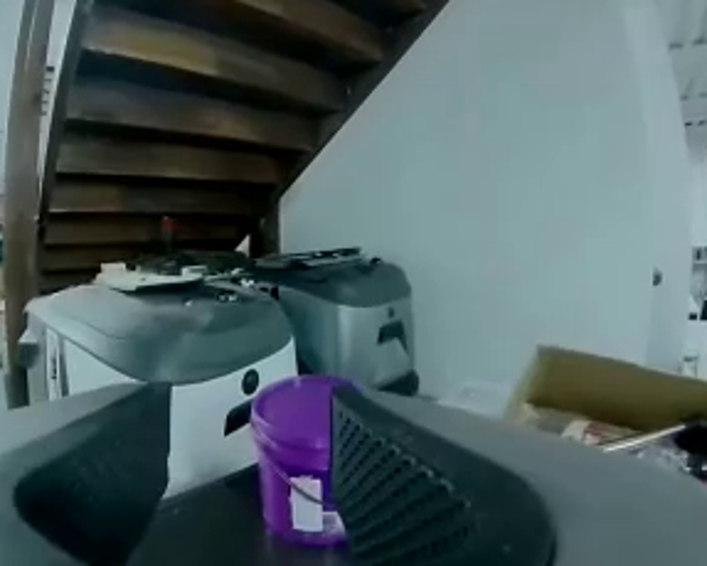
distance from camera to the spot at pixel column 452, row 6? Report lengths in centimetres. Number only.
123.8
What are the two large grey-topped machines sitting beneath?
They are under the wooden staircase.
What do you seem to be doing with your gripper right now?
Grasping or handling a purple bucket
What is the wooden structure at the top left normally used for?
Walking between floors
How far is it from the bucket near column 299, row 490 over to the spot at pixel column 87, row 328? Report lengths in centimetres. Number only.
52.3
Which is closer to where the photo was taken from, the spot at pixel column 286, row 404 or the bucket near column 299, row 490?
bucket near column 299, row 490
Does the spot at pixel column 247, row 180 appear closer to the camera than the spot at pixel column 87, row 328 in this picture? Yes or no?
No.
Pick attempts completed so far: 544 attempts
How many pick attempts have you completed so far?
544 attempts
